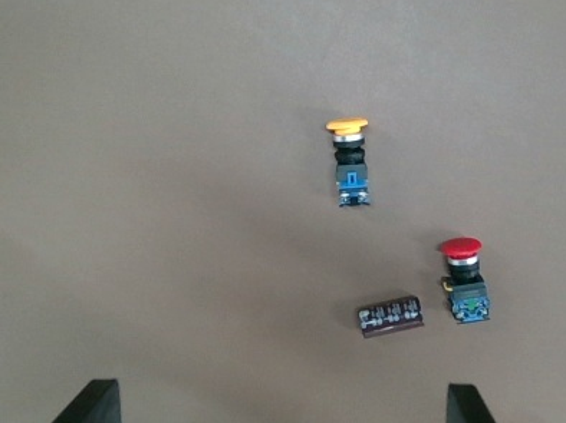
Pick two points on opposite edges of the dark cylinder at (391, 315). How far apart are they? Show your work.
Physical size ≈ 6.3 cm
Edge pixels: (358, 323), (421, 309)
Size in pixels = sqrt((421 - 358)^2 + (323 - 309)^2) = 65 px
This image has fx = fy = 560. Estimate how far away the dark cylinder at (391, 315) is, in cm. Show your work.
Distance = focal length * physical size / size in pixels = 560 * 6.3 / 65 = 54.3 cm
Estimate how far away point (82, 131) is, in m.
0.553
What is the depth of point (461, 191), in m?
0.546
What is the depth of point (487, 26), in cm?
52.3
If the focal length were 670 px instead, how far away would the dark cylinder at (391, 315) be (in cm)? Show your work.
Distance = focal length * physical size / size in pixels = 670 * 6.3 / 65 = 64.9 cm
